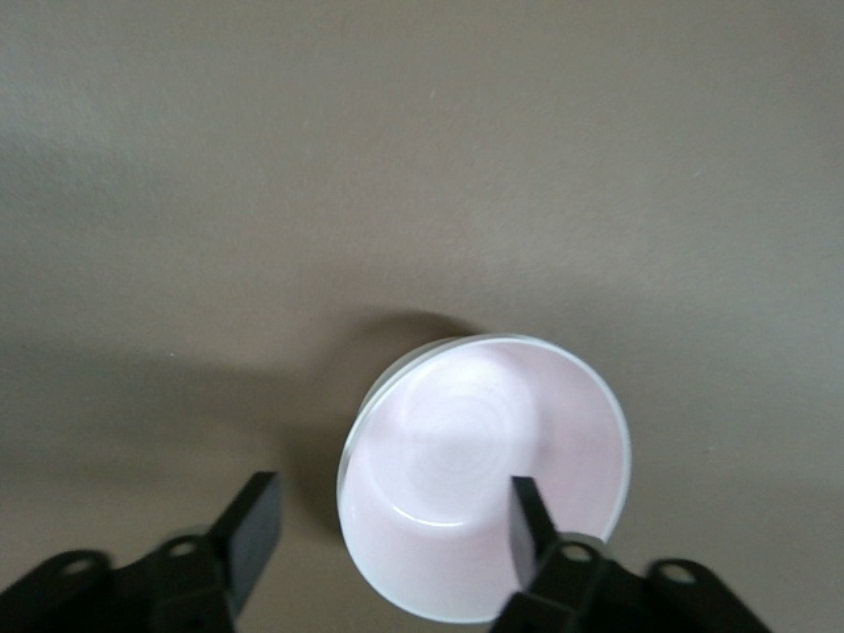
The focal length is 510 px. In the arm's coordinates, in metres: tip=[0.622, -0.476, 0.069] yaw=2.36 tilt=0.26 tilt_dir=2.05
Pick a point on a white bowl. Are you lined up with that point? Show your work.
White bowl: pixel (472, 412)
Spot straight below the gripper: (371, 454)
Error right in the image: about 0.043 m
Error up in the image: about 0.013 m
Image right, in the arm's axes = (cos(yaw), sin(yaw)) = (cos(2.36), sin(2.36)) = (-0.710, 0.704)
Image up, in the arm's axes = (-sin(yaw), cos(yaw)) = (-0.704, -0.710)
Move = error right * image right + error up * image up = 0.043 * (-0.710, 0.704) + 0.013 * (-0.704, -0.710) = (-0.040, 0.021) m
Goal = tip + move = (0.622, -0.476) + (-0.040, 0.021) = (0.582, -0.455) m
Distance to move = sqrt((-0.040)^2 + 0.021^2) = 0.045 m
Lined up (within 0.02 m)? 0.045 >= 0.02, so no
